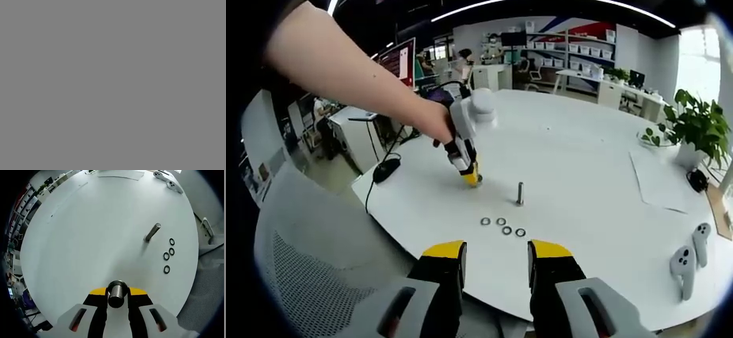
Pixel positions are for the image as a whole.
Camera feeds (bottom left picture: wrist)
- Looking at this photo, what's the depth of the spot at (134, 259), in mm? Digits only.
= 147
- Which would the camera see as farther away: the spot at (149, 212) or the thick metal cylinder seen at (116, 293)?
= spot at (149, 212)
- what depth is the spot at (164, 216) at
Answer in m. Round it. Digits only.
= 0.16
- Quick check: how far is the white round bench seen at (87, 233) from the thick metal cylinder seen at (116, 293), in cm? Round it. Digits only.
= 15
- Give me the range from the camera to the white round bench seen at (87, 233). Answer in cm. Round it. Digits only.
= 16
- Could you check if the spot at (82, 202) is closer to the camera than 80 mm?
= no
